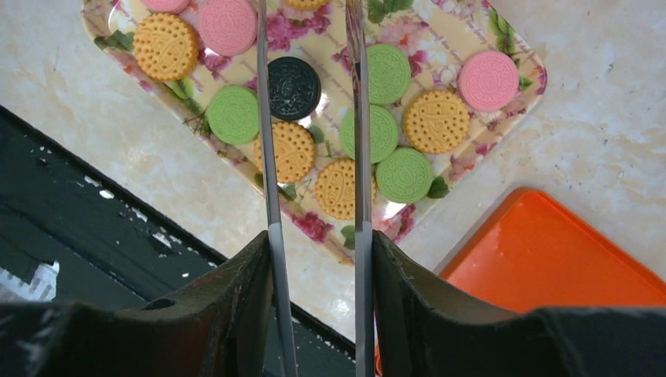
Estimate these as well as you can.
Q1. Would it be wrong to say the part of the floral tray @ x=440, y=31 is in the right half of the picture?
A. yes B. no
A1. B. no

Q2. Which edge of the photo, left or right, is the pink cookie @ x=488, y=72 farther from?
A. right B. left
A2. B. left

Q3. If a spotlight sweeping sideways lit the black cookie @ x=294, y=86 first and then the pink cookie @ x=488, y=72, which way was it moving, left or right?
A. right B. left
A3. A. right

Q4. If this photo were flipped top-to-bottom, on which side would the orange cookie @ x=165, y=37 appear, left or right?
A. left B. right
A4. A. left

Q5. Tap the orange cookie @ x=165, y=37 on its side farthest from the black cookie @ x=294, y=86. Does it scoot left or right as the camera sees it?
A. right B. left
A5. A. right

